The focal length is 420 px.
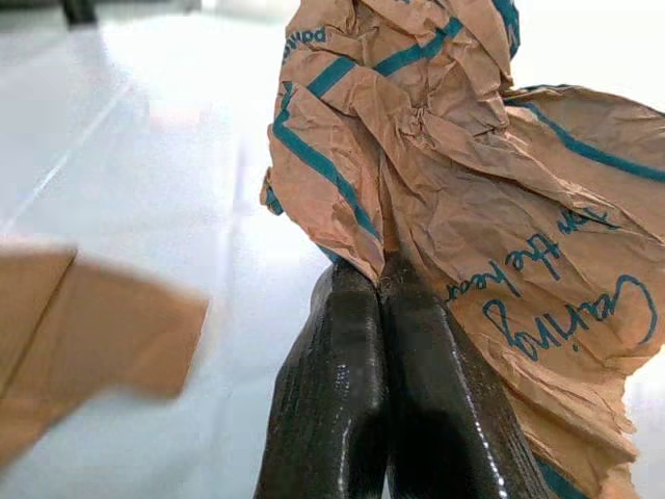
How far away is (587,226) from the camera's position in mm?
98

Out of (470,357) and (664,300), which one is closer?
(470,357)

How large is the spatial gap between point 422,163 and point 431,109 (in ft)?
0.05

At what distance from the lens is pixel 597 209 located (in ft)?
0.32

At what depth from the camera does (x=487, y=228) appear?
0.337 feet

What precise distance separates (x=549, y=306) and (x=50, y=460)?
0.462 ft

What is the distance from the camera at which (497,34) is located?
10.6 cm

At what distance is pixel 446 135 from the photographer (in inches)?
4.36

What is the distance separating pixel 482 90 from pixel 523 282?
50mm

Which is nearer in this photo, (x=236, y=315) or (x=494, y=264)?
(x=494, y=264)

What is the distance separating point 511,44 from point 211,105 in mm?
269

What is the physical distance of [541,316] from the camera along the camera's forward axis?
99mm

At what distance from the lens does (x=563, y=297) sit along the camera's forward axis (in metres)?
0.10

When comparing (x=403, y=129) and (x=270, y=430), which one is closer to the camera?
(x=270, y=430)

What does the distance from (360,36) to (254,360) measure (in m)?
0.11

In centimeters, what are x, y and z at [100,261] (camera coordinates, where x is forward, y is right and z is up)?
(17.9, -9.9, -0.7)

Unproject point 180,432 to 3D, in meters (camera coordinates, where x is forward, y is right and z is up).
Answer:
(0.127, -0.046, -0.057)

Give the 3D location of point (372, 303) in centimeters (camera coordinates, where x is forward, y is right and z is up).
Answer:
(7.3, 0.7, -1.0)

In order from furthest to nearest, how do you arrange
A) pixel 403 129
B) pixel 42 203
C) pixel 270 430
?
pixel 42 203 → pixel 403 129 → pixel 270 430

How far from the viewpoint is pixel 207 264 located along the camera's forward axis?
0.18 meters

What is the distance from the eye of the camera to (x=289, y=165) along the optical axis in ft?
0.36

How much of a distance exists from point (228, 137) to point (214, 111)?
0.160 ft

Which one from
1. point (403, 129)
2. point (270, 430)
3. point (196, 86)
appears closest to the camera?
point (270, 430)
